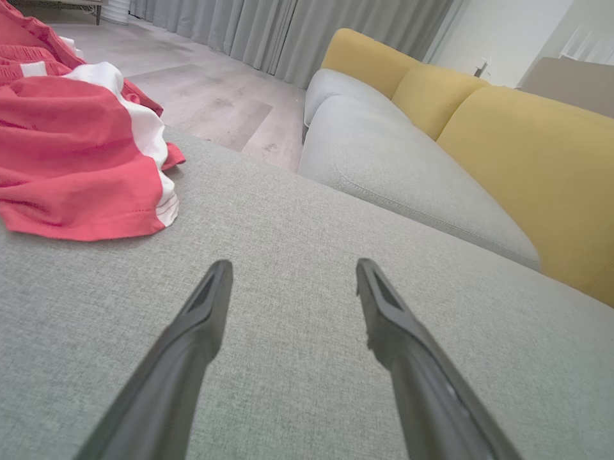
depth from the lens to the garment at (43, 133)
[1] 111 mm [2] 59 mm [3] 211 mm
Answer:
3
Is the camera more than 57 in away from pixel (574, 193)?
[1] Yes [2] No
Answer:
2
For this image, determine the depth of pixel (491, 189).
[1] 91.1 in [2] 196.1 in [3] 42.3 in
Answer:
3
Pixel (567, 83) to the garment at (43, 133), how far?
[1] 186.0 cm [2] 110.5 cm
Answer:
1
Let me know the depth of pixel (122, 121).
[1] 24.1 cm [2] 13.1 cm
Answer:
1
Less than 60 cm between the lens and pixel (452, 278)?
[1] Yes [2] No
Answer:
1
